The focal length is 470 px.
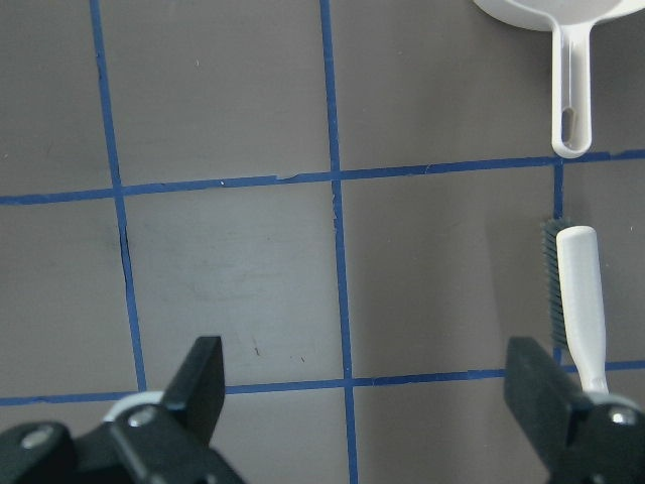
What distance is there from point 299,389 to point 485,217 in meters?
0.28

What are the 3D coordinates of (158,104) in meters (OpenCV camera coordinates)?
(-0.183, -0.148, 0.506)

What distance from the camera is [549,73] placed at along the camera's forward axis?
500mm

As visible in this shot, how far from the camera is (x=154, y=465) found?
84mm

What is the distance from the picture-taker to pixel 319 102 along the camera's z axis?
50.2 cm

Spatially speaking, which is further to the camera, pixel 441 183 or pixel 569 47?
pixel 441 183

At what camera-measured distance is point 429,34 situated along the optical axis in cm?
49.8

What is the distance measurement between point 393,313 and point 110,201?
0.34 metres

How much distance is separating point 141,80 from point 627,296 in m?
0.58

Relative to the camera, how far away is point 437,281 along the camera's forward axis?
1.682 ft

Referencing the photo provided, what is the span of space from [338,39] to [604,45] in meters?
0.29

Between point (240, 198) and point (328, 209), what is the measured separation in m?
0.10

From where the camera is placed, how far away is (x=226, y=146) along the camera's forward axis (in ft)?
1.67

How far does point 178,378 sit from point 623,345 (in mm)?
545

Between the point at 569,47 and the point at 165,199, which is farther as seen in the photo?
the point at 165,199

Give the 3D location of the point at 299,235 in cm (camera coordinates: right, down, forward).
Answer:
(-3.0, -0.6, 51.5)

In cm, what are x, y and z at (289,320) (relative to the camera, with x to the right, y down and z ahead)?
(-4.2, 8.8, 52.0)

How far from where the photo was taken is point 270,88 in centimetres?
50.1

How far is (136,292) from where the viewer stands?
20.55 inches

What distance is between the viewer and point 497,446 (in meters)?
0.52
